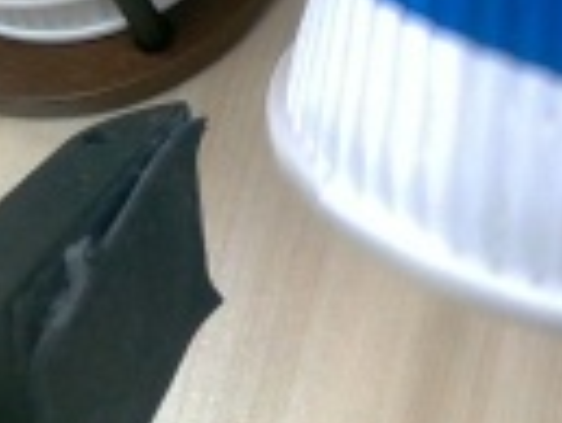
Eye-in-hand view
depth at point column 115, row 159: 9.1 cm
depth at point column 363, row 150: 9.4 cm
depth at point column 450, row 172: 8.8 cm
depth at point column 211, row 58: 21.4 cm
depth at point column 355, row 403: 19.6 cm
